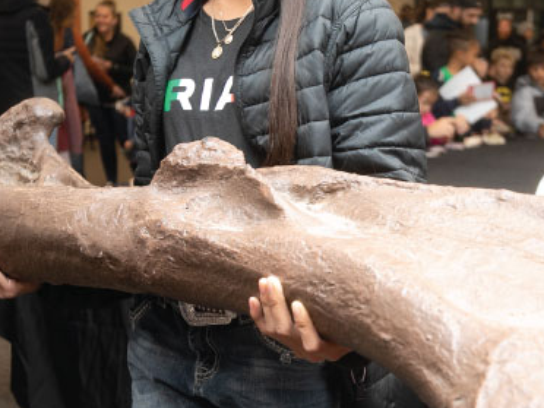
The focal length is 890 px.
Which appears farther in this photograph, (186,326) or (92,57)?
(92,57)

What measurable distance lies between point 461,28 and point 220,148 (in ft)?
15.1

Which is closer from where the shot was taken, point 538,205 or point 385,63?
point 538,205

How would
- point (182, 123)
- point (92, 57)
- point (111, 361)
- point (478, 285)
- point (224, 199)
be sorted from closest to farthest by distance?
point (478, 285)
point (224, 199)
point (182, 123)
point (111, 361)
point (92, 57)

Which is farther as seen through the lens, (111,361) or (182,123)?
(111,361)

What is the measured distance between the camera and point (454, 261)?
872 mm

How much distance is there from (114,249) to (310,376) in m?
0.30

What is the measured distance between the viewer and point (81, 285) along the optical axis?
123 centimetres

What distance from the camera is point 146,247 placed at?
1.06 m

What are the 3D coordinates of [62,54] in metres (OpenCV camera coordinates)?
(-1.14, -0.81, 4.77)

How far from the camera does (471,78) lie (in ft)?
16.3

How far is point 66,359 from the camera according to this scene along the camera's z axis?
2.69m

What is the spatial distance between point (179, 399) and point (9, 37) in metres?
3.65

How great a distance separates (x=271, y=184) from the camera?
104 cm

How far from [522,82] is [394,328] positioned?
5.18m

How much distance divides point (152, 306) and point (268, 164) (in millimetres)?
252

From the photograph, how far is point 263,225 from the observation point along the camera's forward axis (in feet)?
3.25

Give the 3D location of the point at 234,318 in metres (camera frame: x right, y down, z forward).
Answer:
(-0.05, 0.14, 1.13)

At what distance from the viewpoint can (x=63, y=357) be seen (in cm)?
269

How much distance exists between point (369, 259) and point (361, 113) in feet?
0.98

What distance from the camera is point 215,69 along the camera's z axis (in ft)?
3.97

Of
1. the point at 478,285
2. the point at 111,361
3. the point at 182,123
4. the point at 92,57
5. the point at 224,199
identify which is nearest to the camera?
the point at 478,285

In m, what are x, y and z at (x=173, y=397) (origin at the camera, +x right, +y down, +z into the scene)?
(-0.13, 0.26, 1.19)
